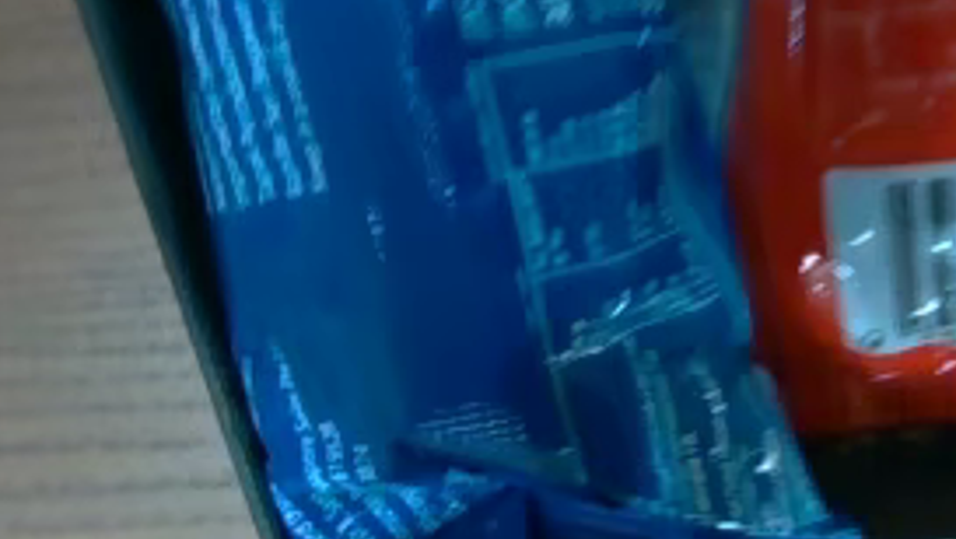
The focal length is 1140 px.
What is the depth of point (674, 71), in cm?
9.3
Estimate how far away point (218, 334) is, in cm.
9.4
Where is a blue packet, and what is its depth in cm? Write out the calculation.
Location: (393, 306)
Endpoints: (216, 221), (693, 92)
Span in the image = √((693 - 216)² + (221 - 92)²) = 494 px
True span ≈ 4.0 cm
Depth = focal length · true span / span in the image = 1140 · 4.0 / 494 = 9.2 cm
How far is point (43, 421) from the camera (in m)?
0.190
